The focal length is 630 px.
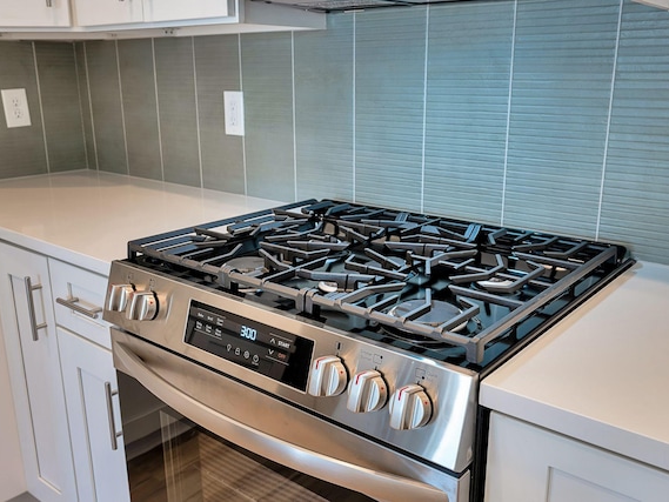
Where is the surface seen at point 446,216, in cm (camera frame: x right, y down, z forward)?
(26, -8, 148)

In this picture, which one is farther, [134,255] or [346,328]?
[134,255]

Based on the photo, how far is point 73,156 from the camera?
2.42 m

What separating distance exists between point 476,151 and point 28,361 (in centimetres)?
128

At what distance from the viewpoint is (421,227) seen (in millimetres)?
1371

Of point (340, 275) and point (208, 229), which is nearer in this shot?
point (340, 275)

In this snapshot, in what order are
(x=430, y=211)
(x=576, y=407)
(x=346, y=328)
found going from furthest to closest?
(x=430, y=211)
(x=346, y=328)
(x=576, y=407)

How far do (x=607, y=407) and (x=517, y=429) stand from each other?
0.11 metres

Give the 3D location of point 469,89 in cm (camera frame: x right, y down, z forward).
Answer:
(29, -35, 136)

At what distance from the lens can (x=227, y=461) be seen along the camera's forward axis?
1.09 m

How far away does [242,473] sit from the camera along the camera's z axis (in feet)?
3.49

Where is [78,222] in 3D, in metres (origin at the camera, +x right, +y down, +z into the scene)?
(-0.66, -0.07, 1.64)

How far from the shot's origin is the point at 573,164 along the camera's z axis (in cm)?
126

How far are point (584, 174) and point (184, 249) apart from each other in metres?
0.82

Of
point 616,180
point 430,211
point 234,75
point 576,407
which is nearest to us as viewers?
point 576,407

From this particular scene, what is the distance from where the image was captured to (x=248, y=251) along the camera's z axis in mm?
1317

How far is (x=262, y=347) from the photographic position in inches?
39.1

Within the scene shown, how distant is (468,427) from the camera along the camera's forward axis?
2.59 feet

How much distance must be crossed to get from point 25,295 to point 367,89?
1.01m

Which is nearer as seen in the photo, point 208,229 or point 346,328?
point 346,328

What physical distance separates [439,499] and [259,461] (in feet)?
1.08

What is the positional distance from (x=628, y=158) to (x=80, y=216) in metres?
1.34

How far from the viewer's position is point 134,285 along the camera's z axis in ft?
3.98
